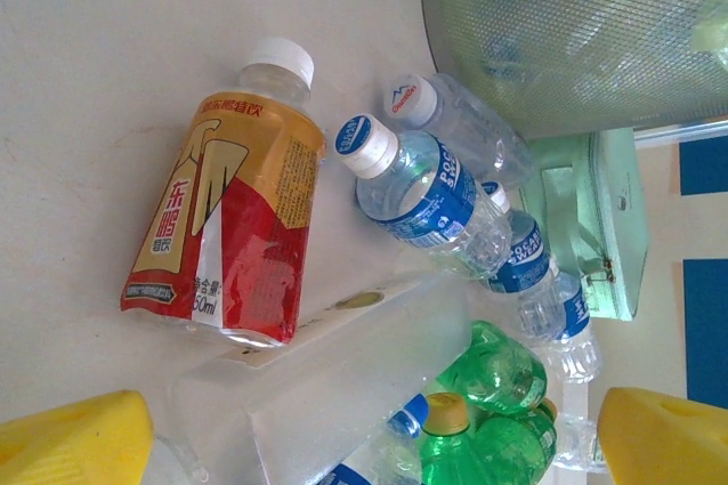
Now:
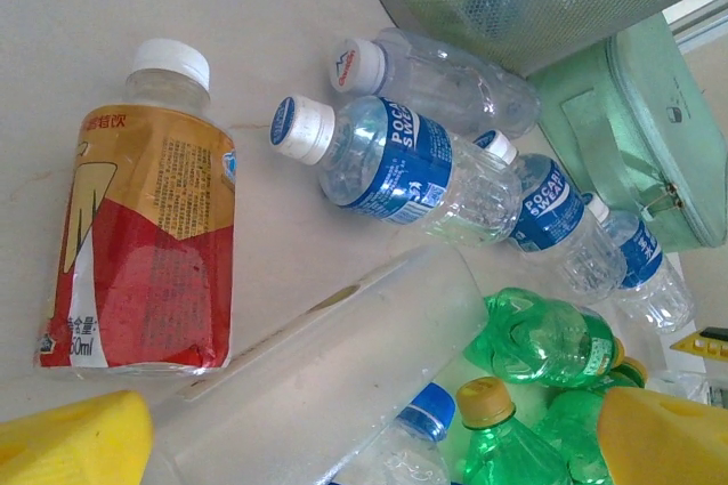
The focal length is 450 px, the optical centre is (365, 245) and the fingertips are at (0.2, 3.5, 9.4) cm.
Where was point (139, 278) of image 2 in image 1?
[256, 256]
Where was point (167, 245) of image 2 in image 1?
[278, 232]
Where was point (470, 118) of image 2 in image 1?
[483, 167]
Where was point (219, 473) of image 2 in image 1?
[281, 434]
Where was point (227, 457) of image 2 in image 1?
[287, 421]
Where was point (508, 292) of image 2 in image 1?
[481, 325]
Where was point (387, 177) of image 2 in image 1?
[426, 208]
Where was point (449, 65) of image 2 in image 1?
[482, 120]
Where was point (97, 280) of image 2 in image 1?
[224, 250]
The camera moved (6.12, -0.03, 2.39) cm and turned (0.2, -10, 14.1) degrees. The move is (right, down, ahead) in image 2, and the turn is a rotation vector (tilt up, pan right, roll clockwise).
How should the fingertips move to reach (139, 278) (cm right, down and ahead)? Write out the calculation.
In image 1: (256, 256)
Lens distortion: small
With the camera's turn undone = (256, 256) rotated by (-0.2, 10, -14.1) degrees = (342, 273)
Shift in x = 342 - 139 = 203 px
Pixels from centre = 342 - 365 = -23 px
Depth = (focal length * move right - pixels from centre * move ahead) / shift = (450 * 6.12 - (-23) * 2.39) / 203 = (2754 - (-54.97)) / 203 = 2808.97 / 203 = 13.8 cm
Right of the camera = (x - centre x) * depth / focal length = (139 - 365) * 13.8 / 450 = -6.9 cm
Down from the camera = (y - centre y) * depth / focal length = (278 - 245) * 13.8 / 450 = 1.0 cm
From the fingertips = (right, down, depth) - fingertips = (-6.9, 1.0, 13.8) - (0.2, 3.5, 9.4) = (-7.1, -2.5, 4.4) cm
Between the fingers? no
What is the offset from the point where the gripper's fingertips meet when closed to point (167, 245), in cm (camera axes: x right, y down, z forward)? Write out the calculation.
In image 1: (278, 232)
Lens distortion: small
With the camera's turn undone = (278, 232) rotated by (-0.2, 10, -14.1) degrees = (356, 245)
Shift in x = 356 - 167 = 189 px
Pixels from centre = 356 - 365 = -9 px
Depth = (focal length * move right - pixels from centre * move ahead) / shift = (450 * 6.12 - (-9) * 2.39) / 189 = (2754 - (-21.51)) / 189 = 2775.51 / 189 = 14.7 cm
Right of the camera = (x - centre x) * depth / focal length = (167 - 365) * 14.7 / 450 = -6.5 cm
Down from the camera = (y - centre y) * depth / focal length = (245 - 245) * 14.7 / 450 = 0.0 cm
From the fingertips = (right, down, depth) - fingertips = (-6.5, 0.0, 14.7) - (0.2, 3.5, 9.4) = (-6.7, -3.5, 5.3) cm
Between the fingers? no
